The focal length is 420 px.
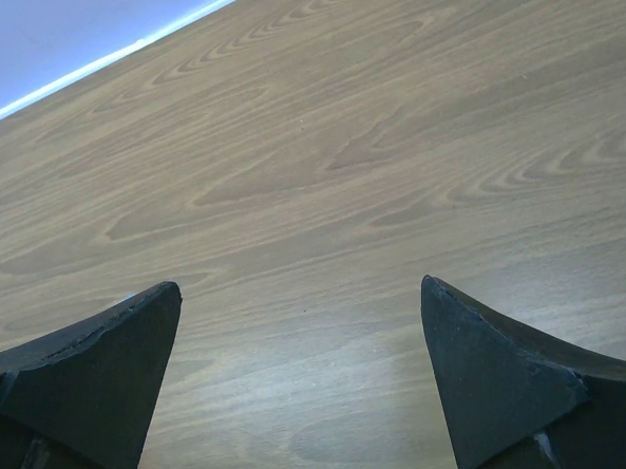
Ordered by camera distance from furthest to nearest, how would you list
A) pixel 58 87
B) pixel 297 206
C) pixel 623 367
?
pixel 58 87 → pixel 297 206 → pixel 623 367

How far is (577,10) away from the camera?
0.301 metres

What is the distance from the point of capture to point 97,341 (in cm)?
9.3

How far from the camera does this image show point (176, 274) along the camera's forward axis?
1.209 feet

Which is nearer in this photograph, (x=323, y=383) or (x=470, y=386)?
(x=470, y=386)

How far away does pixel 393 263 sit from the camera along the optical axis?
0.968 feet

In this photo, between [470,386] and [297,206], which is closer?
[470,386]

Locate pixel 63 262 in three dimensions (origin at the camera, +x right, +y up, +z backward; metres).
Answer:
(-0.260, -0.029, -0.432)

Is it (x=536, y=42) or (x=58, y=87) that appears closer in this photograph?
(x=536, y=42)

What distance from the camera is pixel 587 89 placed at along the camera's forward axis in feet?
0.921

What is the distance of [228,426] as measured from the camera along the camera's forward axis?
11.97 inches

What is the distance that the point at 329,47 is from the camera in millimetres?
382

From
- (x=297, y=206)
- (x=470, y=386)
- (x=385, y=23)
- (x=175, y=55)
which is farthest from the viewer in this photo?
(x=175, y=55)

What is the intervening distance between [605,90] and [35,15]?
56.4 centimetres

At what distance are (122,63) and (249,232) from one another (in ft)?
1.022

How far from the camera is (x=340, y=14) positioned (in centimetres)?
39.0

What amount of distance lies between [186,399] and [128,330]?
246 mm

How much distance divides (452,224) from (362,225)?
6.4cm

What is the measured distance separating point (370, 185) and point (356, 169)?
0.019 m

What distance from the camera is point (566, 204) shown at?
0.263m

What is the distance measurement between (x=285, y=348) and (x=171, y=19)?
0.411m

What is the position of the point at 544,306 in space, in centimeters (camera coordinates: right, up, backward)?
(14.0, -4.4, -25.0)

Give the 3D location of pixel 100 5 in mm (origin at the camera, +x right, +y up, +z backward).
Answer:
(-239, 257, -465)
